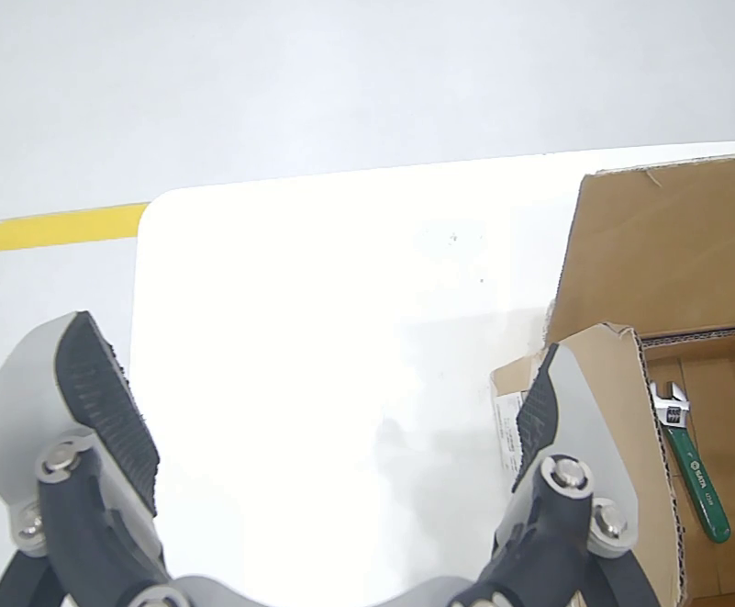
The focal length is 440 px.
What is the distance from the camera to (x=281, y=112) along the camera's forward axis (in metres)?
1.273

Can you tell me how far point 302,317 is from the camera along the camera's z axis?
47.3 centimetres

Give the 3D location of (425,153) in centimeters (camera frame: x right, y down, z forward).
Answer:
(15.5, -40.5, 122.7)

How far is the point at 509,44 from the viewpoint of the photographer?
1307mm

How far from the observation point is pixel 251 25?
1.351m

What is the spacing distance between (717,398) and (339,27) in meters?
1.358

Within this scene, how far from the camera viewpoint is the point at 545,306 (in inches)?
18.43

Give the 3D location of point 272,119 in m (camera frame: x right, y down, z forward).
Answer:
(-0.273, -0.530, 1.268)

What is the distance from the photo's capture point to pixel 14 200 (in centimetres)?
124.6

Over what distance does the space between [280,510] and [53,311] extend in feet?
3.640

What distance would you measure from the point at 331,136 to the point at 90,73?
32.96 inches

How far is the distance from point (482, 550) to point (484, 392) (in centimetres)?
15.1

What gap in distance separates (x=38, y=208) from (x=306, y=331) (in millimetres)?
1248

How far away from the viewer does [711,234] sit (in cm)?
24.7

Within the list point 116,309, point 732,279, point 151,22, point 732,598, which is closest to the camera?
point 732,279

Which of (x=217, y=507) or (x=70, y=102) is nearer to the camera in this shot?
(x=217, y=507)

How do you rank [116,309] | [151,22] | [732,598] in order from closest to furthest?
[732,598] → [116,309] → [151,22]

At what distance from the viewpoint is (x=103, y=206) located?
123.0 centimetres

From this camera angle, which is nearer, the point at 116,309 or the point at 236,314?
the point at 236,314

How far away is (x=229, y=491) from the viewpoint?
0.429 meters

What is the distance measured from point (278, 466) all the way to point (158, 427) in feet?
0.456

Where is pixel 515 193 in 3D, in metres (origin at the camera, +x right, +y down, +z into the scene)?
(0.160, -0.120, 0.499)
